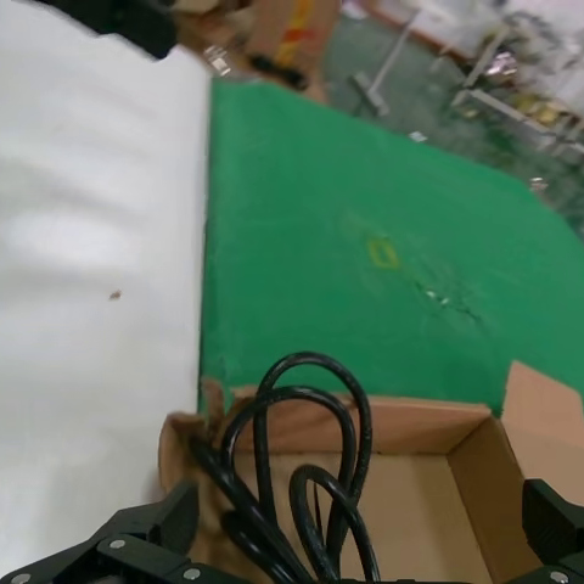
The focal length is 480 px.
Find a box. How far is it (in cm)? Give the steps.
Location: (291, 33)
Edge pixels: (256, 24), (327, 39)
Size in pixels = √((327 − 256)² + (39 − 24)²) = 73 px
True size ≈ 26.0 cm
Depth = focal length × true size / size in pixels = 480 × 26.0 / 73 = 171.0 cm
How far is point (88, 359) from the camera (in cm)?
27.4
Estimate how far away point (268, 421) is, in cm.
25.0
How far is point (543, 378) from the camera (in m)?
0.37
